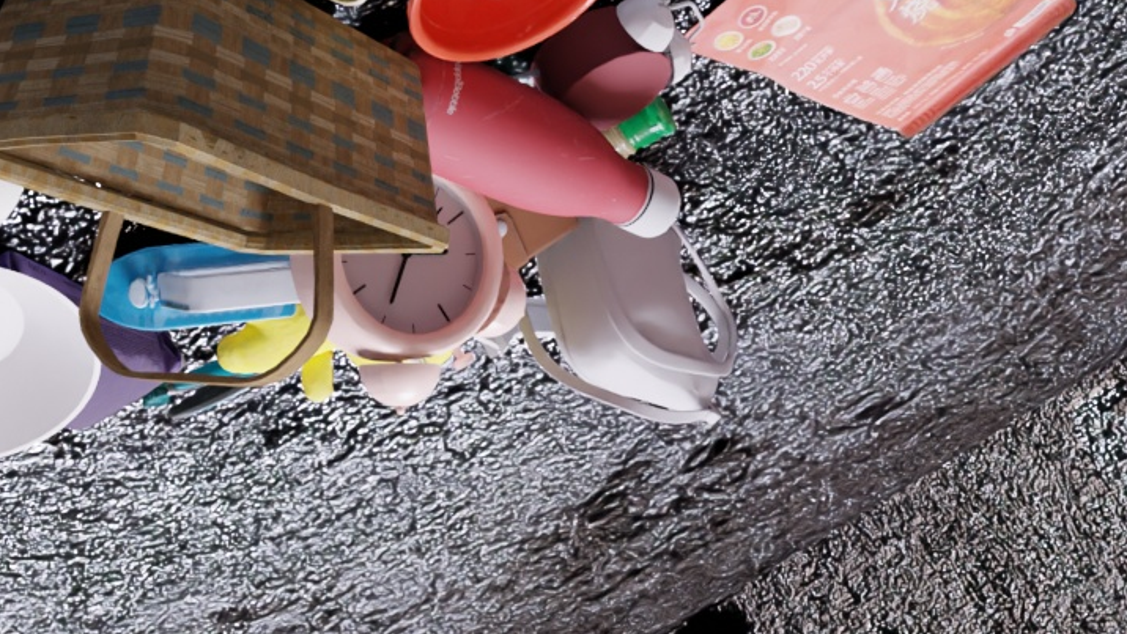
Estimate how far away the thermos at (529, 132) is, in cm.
90.1
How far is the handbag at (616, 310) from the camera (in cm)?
111.9
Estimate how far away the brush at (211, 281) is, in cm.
93.9
